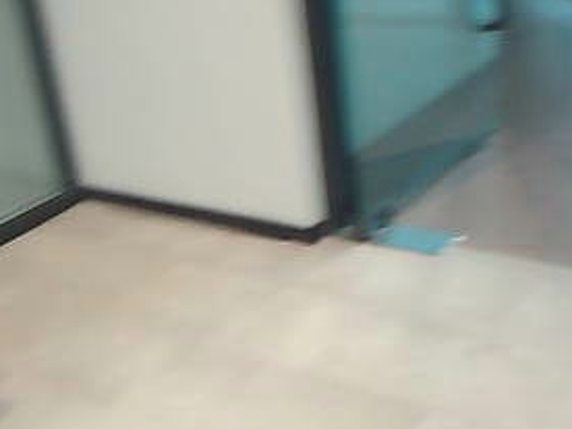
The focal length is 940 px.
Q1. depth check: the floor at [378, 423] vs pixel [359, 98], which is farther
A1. pixel [359, 98]

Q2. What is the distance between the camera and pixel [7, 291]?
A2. 8.6 ft

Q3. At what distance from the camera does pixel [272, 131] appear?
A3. 8.6 ft

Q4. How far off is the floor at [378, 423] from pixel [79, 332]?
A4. 2.8 ft

